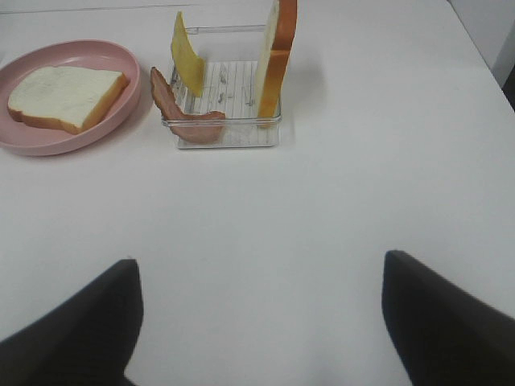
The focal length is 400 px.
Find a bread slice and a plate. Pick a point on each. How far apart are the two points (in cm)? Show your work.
Bread slice: pixel (67, 98), depth ≈ 50.5 cm
Plate: pixel (24, 140), depth ≈ 49.1 cm
Gap in the image plane ≈ 7.0 cm
Depth gap = 50.5 − 49.1 = 1.4 cm
Distance = √(gap in the image plane² + depth gap²) = √(7.0² + 1.4²) = 7.1 cm
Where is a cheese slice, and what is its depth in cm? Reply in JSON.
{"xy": [190, 66], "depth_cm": 53.1}
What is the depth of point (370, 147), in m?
0.463
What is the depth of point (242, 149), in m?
0.473
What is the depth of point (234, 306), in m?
0.353
